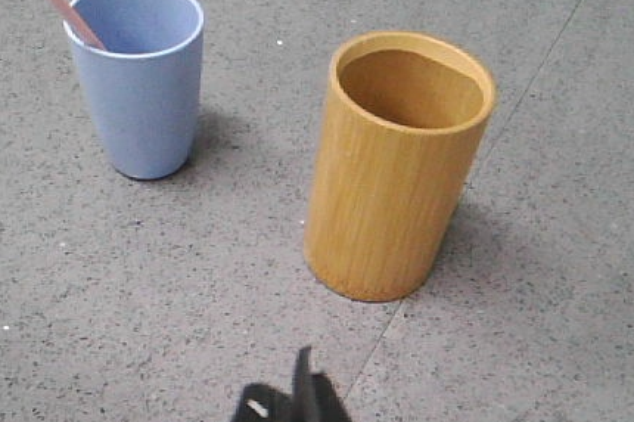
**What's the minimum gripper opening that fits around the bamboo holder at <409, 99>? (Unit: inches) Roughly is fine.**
3

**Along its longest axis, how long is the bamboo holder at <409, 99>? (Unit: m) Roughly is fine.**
0.15

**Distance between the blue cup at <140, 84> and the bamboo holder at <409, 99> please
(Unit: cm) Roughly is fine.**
15

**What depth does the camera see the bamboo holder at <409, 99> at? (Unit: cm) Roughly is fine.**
40

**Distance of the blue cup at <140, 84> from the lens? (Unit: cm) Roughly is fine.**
40

